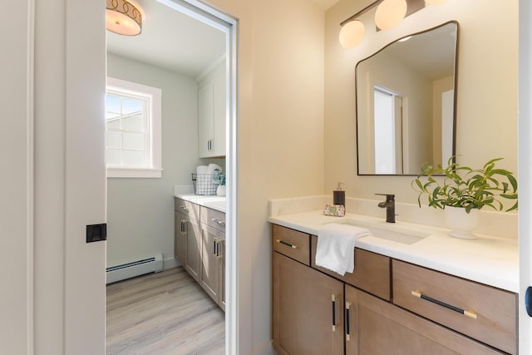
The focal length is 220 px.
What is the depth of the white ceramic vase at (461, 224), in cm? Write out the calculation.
Opposite edges: (443, 216), (479, 216)
Actual span ≈ 15.5 cm
Span in pixels = 479 - 443 = 36 px
Distance from the camera = focal length * actual span / span in pixels = 220 * 15.5 / 36 = 94.7 cm
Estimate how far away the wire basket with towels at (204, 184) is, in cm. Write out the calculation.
Opposite edges: (192, 184), (218, 184)
Actual span ≈ 31.5 cm
Span in pixels = 218 - 192 = 26 px
Distance from the camera = focal length * actual span / span in pixels = 220 * 31.5 / 26 = 266.5 cm
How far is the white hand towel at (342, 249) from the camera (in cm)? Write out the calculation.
Opposite edges: (348, 225), (330, 270)
Actual span ≈ 21.8 cm
Span in pixels = sqrt((348 - 330)^2 + (270 - 225)^2) = 48 px
Distance from the camera = focal length * actual span / span in pixels = 220 * 21.8 / 48 = 99.9 cm
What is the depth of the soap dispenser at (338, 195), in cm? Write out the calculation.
Opposite edges: (339, 182), (339, 205)
Actual span ≈ 16.2 cm
Span in pixels = 205 - 182 = 23 px
Distance from the camera = focal length * actual span / span in pixels = 220 * 16.2 / 23 = 155.0 cm
